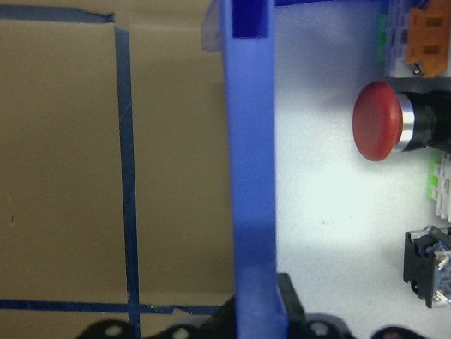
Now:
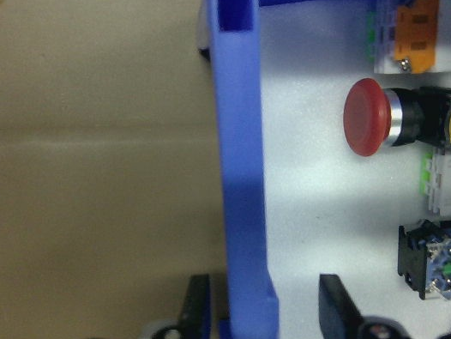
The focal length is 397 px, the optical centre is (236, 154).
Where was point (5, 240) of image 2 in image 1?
out of view
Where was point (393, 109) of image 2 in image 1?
moved
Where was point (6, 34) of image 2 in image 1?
out of view
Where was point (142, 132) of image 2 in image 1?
out of view
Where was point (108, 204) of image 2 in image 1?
out of view
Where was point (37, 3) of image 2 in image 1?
out of view
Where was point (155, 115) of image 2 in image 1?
out of view
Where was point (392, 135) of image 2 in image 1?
moved
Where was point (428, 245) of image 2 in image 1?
moved
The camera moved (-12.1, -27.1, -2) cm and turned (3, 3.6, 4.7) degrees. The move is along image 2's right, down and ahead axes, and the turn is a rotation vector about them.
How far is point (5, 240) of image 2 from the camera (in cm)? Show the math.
In image 1: out of view, so can't triangulate
Depth: about 23.9 cm
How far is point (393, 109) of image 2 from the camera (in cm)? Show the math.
In image 1: it moved, so can't triangulate
Depth: about 18.7 cm
